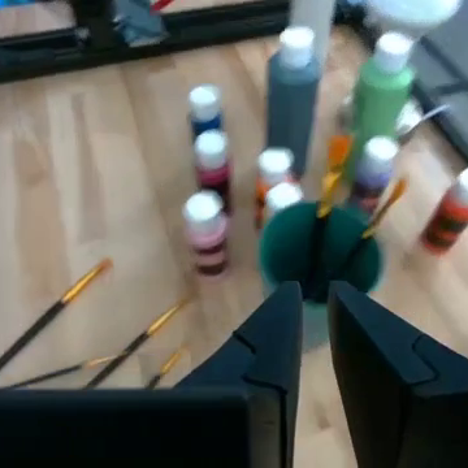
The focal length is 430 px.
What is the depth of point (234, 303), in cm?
39.1
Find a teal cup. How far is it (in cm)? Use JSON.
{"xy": [289, 228], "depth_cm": 31.0}
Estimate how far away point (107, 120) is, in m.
0.514
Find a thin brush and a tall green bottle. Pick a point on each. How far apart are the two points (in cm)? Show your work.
Thin brush: pixel (178, 306), depth ≈ 38.4 cm
Tall green bottle: pixel (386, 76), depth ≈ 37.0 cm
Gap in the image plane ≈ 27.6 cm
Depth gap = 38.4 − 37.0 = 1.4 cm
Total distance = √(gap in the image plane² + depth gap²) = √(27.6² + 1.4²) = 27.6 cm
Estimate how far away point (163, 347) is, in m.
0.363
